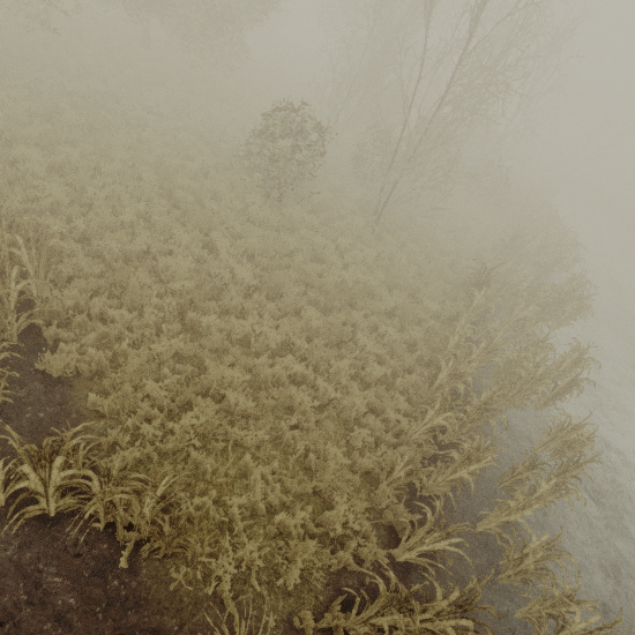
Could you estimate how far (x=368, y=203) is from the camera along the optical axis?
49.6 feet

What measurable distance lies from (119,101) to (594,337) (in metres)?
21.6

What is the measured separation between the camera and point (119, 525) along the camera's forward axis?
14.5ft

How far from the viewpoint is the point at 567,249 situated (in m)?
19.9

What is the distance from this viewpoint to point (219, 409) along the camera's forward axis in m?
6.45

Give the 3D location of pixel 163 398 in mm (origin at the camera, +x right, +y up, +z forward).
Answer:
(-2480, -1293, 5883)

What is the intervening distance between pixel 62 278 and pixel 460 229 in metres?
16.1

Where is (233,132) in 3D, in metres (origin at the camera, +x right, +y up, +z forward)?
(-3.60, 7.95, 15.33)

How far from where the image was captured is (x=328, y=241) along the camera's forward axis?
444 inches

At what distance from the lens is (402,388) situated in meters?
8.49

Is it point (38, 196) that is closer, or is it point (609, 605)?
point (609, 605)

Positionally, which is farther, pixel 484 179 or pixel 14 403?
pixel 484 179

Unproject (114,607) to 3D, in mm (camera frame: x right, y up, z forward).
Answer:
(-2327, -3312, 4287)

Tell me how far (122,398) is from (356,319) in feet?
18.7

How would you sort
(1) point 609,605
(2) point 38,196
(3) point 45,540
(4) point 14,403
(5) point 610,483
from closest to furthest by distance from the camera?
(3) point 45,540, (4) point 14,403, (1) point 609,605, (2) point 38,196, (5) point 610,483

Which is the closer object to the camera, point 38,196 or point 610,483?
point 38,196

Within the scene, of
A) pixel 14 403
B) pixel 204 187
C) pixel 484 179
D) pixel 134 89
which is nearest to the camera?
pixel 14 403

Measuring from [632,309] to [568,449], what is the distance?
17.8 m

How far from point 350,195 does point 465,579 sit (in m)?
13.1

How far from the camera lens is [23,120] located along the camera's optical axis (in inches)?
390

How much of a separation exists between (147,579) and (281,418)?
3.04 meters

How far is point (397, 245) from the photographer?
13919 millimetres

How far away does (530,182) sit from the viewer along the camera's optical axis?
29.7 m
